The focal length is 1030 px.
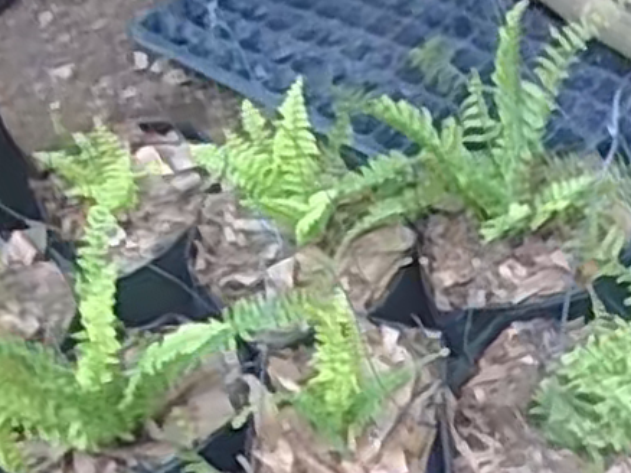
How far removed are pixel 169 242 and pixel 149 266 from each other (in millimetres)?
31

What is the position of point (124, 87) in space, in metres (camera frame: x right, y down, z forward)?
(-0.195, -0.154, 1.141)

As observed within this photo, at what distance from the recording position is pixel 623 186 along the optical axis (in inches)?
27.49

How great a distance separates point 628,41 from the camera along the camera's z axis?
888 mm

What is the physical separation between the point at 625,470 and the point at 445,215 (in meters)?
0.237

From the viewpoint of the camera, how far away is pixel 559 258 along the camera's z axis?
2.243 feet

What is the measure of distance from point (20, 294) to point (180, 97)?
36.0 centimetres

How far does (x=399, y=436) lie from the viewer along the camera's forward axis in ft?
2.080

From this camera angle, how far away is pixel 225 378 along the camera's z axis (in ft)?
2.380

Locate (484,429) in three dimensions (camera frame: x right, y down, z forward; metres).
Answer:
(0.103, 0.118, 0.620)

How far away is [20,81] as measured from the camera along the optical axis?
119.4 centimetres

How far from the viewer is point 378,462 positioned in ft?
2.052

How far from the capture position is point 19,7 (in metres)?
1.272

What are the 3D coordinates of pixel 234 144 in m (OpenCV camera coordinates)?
(-0.057, -0.066, 0.776)

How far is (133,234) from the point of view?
83.5cm
